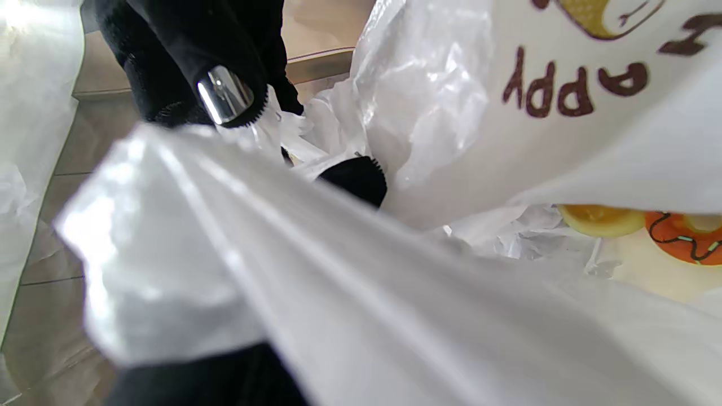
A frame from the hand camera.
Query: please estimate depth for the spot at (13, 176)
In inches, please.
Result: 24.3 in.
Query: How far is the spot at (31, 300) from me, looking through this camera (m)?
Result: 0.507 m.
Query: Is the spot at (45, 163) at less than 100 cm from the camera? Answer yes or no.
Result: Yes.
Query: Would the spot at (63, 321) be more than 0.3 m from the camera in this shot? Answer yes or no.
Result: Yes.
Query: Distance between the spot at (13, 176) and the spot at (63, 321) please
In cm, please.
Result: 35.4 cm.
